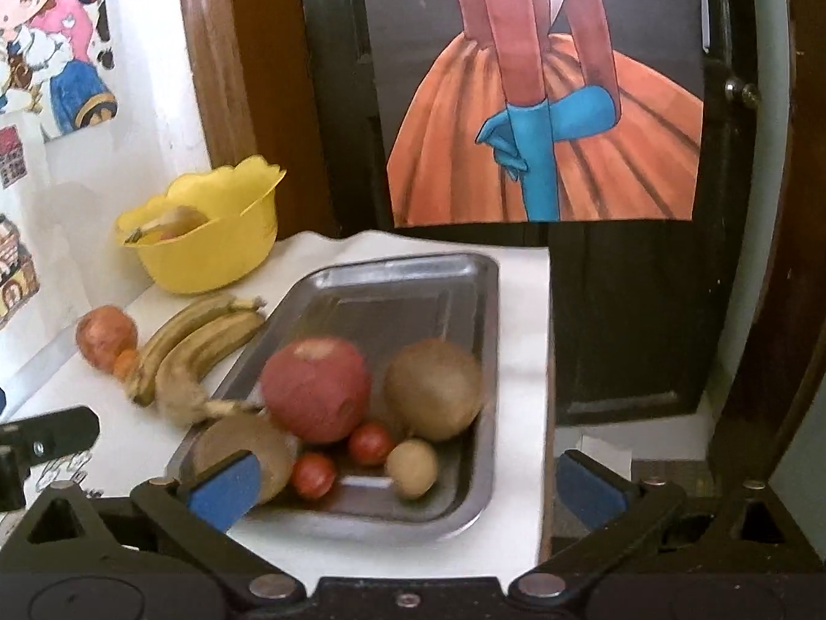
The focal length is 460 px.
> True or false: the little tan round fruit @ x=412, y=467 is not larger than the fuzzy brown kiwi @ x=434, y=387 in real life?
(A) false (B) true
B
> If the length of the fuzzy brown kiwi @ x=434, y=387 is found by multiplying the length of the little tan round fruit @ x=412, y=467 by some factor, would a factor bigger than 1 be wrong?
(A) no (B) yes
A
